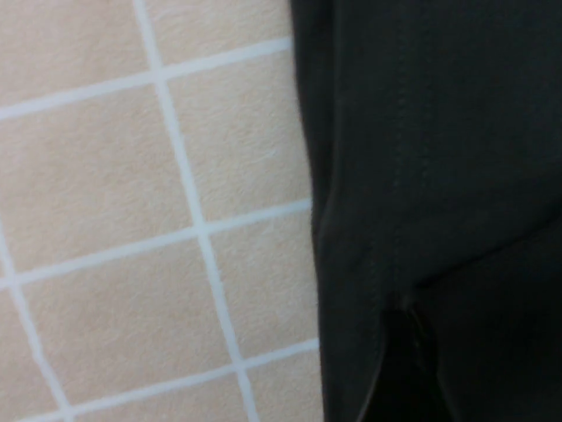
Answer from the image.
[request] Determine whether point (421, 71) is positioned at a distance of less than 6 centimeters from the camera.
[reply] nope
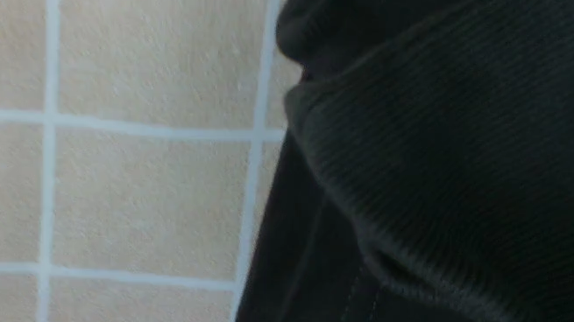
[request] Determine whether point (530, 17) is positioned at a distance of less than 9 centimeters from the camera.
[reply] nope
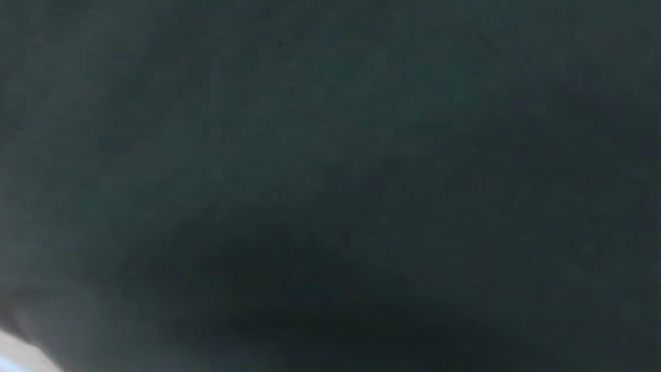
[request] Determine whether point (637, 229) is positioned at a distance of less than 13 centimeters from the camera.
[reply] nope
